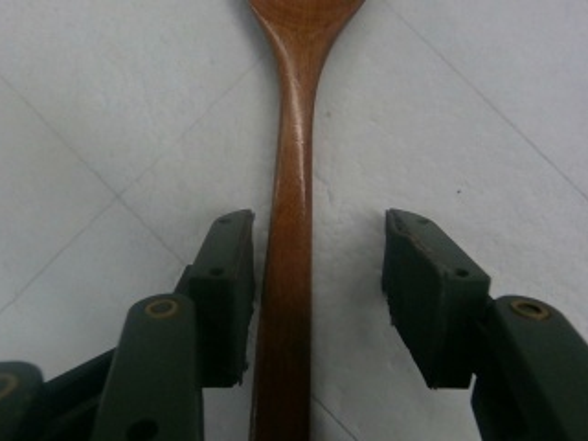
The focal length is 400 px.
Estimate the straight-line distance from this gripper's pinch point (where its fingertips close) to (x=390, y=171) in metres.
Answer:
0.029

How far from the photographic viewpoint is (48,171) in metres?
0.110

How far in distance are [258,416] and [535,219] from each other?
0.301 feet

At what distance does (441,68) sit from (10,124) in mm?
123

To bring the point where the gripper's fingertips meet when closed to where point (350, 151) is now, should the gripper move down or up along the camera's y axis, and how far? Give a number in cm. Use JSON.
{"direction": "up", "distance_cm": 2.6}

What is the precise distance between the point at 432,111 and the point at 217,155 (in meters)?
0.062

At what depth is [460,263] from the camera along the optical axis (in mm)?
71

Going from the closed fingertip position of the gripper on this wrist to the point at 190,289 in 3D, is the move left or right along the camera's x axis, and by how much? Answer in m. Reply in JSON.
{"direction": "left", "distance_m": 0.024}

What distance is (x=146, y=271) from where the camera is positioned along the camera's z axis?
0.363ft

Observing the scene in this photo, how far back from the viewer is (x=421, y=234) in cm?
8.1

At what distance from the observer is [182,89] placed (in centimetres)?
11.1

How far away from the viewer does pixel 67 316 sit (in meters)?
0.110

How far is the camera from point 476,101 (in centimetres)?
11.4

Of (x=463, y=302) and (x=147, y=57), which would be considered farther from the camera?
(x=147, y=57)

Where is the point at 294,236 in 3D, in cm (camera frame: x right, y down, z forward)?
(0.0, 0.4, 9.0)

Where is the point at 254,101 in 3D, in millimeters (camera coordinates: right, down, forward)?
(-11, -33, 112)

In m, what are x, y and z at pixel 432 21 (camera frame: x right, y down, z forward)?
(0.039, -0.056, 0.113)

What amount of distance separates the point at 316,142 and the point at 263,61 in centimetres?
2.7

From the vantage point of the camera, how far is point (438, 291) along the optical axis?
6.9 centimetres

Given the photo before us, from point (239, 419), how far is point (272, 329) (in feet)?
0.127

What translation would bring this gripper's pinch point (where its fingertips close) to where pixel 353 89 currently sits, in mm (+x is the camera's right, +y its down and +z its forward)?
(11, -43, 0)

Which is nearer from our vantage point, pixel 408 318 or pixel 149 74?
pixel 408 318

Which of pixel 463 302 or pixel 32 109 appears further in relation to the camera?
pixel 32 109

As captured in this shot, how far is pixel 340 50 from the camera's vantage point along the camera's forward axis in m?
0.113
